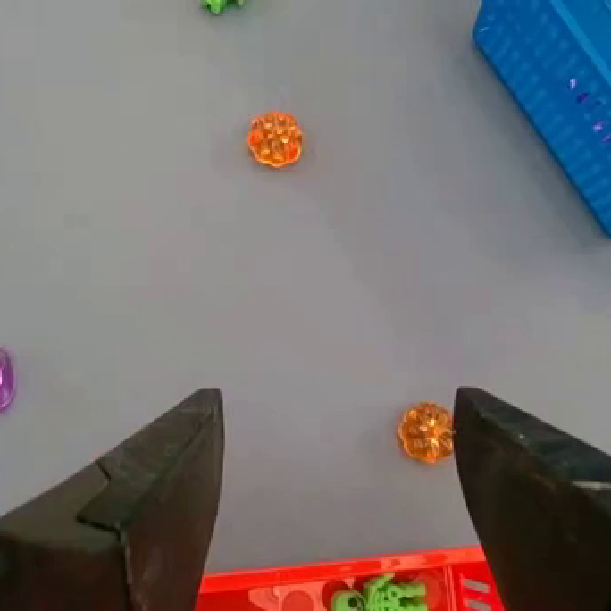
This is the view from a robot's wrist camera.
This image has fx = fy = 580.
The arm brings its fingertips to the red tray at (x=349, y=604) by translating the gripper 11 mm right, 113 mm down and 63 mm forward.
